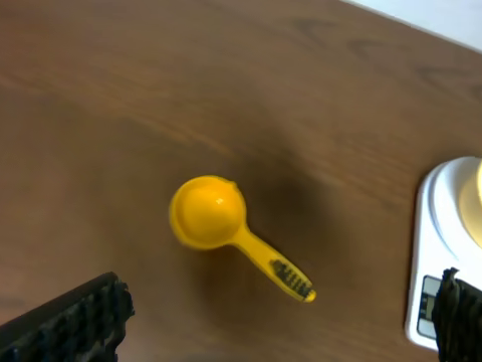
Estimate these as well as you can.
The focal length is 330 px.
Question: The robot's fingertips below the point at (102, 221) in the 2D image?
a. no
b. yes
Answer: b

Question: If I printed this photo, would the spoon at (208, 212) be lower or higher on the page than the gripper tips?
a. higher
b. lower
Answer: a

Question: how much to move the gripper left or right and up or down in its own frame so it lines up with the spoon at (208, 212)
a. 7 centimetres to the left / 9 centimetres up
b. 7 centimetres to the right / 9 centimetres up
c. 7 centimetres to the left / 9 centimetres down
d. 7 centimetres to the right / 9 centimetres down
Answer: c

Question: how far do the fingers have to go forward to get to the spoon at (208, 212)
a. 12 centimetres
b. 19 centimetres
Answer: b

